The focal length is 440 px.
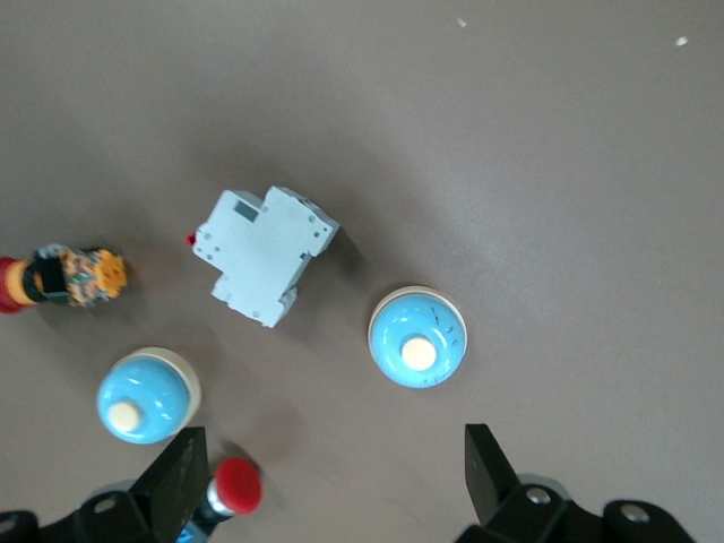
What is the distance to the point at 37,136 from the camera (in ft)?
0.960

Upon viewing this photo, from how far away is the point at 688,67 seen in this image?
0.254 m

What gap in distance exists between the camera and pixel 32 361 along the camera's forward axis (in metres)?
0.320

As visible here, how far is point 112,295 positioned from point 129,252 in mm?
32

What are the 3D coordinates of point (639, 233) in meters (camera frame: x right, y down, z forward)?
(0.172, -0.025, 0.272)

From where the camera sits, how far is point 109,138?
11.38 inches

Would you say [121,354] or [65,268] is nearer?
[65,268]

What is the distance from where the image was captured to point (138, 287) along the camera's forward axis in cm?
30.5

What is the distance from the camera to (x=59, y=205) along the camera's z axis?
11.78 inches

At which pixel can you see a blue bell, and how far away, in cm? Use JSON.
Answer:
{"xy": [417, 337], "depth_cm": 25.2}

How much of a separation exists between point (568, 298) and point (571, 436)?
0.317 feet

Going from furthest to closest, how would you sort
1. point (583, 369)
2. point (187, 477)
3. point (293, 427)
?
point (293, 427)
point (583, 369)
point (187, 477)

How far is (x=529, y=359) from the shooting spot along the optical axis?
11.42 inches

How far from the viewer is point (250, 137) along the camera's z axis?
0.282m

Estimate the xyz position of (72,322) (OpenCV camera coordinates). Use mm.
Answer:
(-210, 36, 313)

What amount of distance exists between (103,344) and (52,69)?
0.188 meters

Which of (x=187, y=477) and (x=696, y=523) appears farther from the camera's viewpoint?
(x=696, y=523)

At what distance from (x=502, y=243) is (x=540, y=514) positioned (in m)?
0.203
